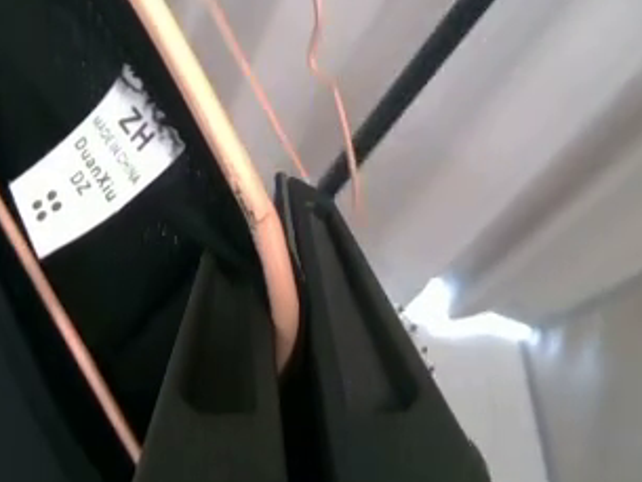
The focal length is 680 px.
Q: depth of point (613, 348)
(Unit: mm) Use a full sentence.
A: Seen from the camera, point (613, 348) lies at a depth of 1517 mm.
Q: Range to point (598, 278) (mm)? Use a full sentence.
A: From where the picture was taken, point (598, 278) is about 1433 mm away.
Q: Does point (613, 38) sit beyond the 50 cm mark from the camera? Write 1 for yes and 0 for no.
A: 1
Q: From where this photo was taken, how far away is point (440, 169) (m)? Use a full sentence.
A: The camera sees point (440, 169) at a depth of 1.242 m.
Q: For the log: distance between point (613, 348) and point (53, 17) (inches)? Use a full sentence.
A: A straight line from point (613, 348) to point (53, 17) would be 60.6 in long.
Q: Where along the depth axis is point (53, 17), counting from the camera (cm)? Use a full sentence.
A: The depth of point (53, 17) is 15.0 cm.
